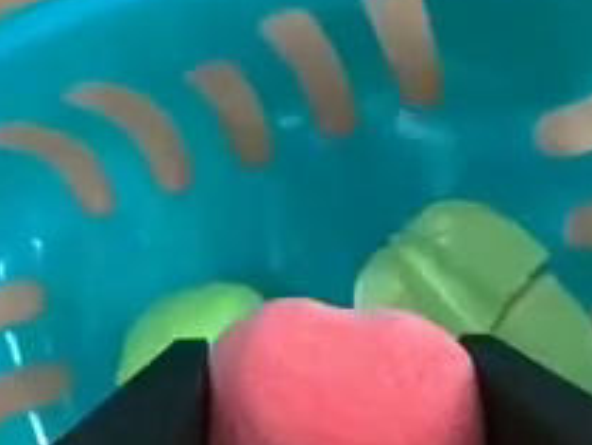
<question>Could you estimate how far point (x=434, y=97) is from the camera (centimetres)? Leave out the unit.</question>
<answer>26.1</answer>
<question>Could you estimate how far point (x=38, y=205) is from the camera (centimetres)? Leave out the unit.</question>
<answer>27.8</answer>
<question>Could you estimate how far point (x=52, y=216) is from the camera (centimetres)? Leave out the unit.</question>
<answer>28.2</answer>
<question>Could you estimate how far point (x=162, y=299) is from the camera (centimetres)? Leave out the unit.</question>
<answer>27.9</answer>
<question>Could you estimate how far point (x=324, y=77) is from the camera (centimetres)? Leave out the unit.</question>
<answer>25.7</answer>
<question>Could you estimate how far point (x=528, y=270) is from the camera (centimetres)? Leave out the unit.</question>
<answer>22.8</answer>
